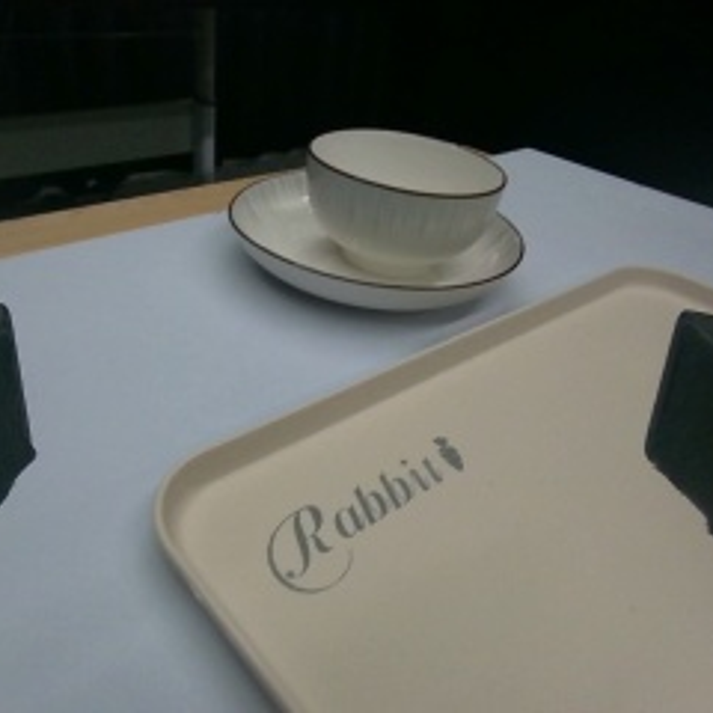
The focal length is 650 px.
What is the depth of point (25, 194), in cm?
210.8
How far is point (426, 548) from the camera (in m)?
0.228
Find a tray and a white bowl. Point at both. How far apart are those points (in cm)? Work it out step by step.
Tray: at (444, 557), depth: about 22.6 cm
White bowl: at (375, 215), depth: about 34.1 cm
Gap in the image plane: about 14.5 cm
Depth gap = 34.1 - 22.6 = 11.5 cm
Total distance = sqrt(gap in the image plane^2 + depth gap^2) = sqrt(14.5^2 + 11.5^2) = 18.5 cm
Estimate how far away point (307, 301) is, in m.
0.376
